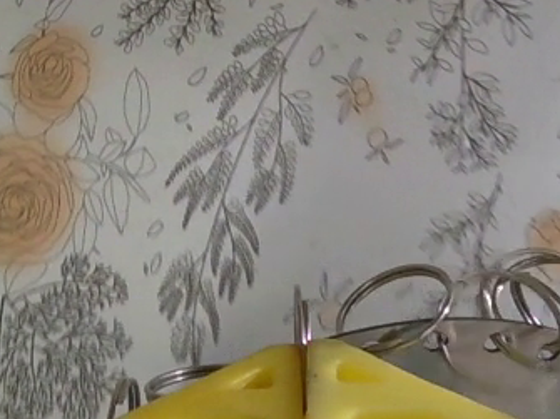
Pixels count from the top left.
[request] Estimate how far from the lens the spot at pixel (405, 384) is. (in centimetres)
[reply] 7.9
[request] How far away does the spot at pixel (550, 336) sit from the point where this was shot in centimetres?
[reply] 17.8
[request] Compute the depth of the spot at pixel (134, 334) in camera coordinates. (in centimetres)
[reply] 19.7
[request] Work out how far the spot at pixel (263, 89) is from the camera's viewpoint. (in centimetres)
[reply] 19.4
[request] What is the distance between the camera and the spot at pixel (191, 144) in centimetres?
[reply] 19.7
